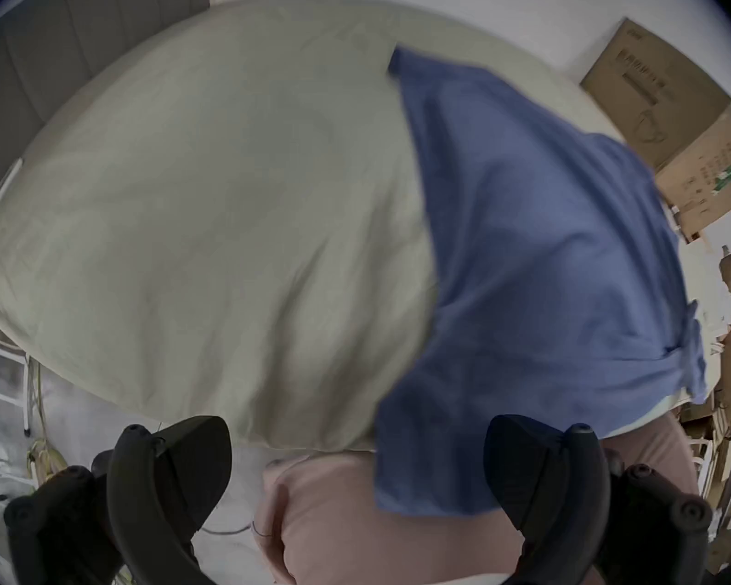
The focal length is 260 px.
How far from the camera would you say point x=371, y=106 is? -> About 0.174 m.
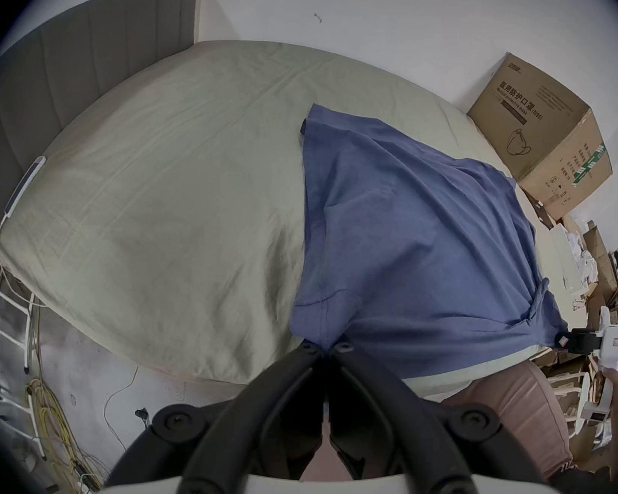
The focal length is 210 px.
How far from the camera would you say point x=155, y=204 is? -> About 0.209 m.
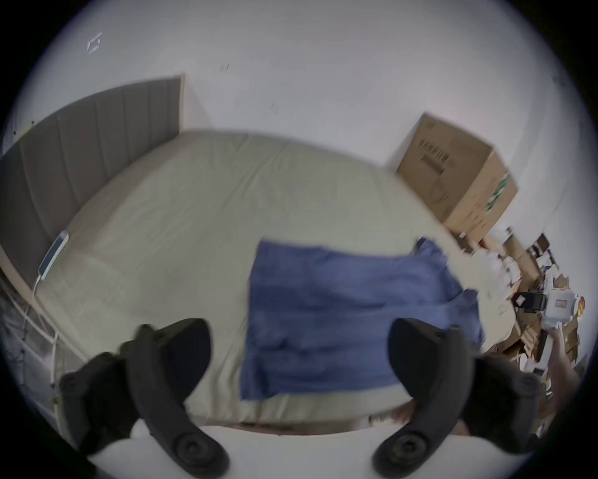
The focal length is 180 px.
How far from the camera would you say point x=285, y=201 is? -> About 0.488 m.
